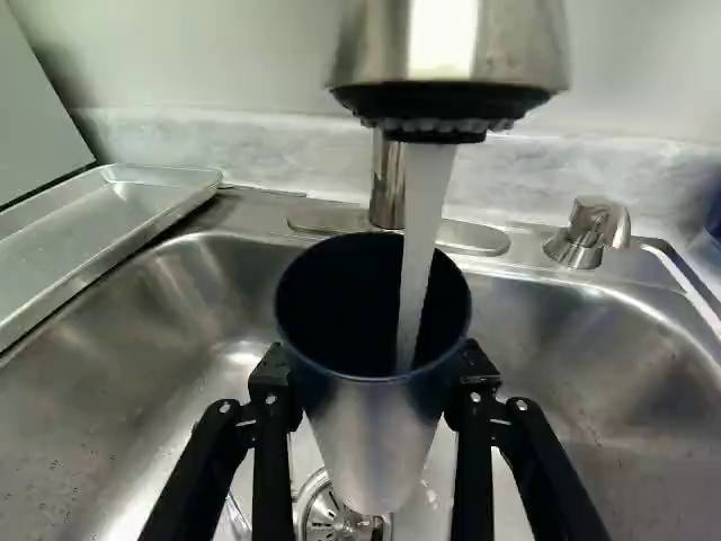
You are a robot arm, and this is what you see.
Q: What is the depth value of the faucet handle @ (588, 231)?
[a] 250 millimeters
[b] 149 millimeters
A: a
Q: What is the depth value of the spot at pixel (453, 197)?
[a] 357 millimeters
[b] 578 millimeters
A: a
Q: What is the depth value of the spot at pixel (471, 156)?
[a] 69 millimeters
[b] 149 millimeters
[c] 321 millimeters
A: c
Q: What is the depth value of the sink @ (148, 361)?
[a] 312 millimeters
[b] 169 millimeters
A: a
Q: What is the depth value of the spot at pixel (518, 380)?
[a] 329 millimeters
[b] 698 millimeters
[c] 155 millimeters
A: a
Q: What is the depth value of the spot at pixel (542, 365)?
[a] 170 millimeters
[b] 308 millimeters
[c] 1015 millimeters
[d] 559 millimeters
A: b
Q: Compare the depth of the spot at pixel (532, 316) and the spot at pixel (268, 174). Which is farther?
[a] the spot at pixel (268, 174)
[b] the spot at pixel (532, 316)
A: a
